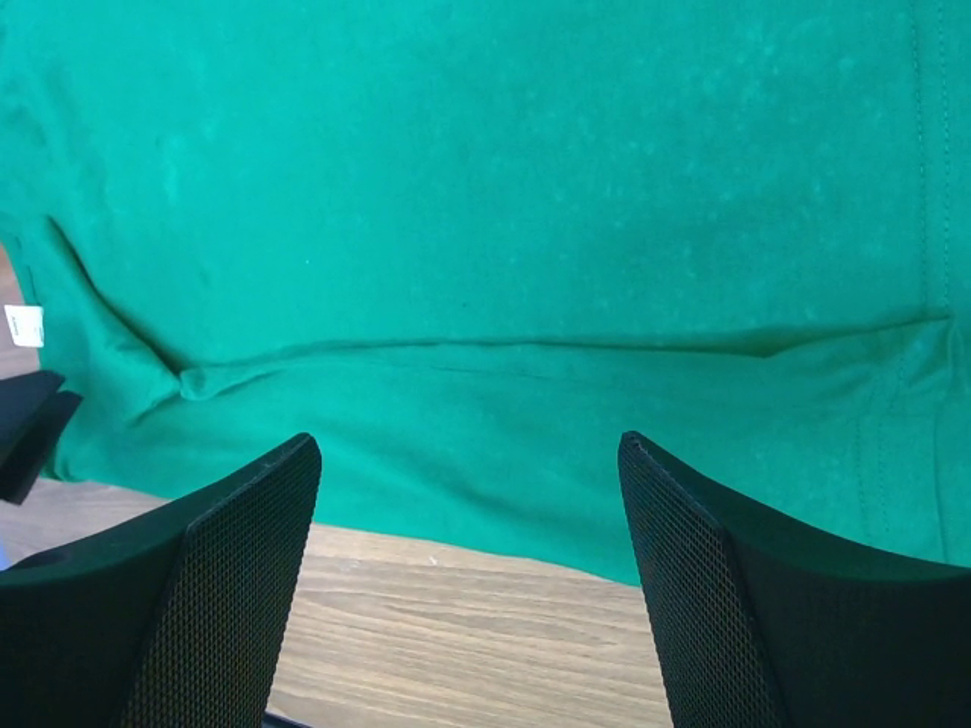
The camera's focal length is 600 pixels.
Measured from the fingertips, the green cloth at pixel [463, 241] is 12.6 centimeters away.
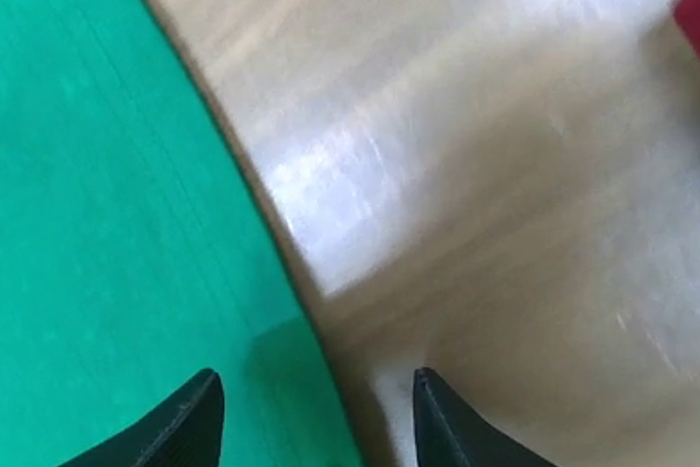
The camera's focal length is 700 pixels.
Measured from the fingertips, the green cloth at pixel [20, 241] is 8.5 centimeters away.
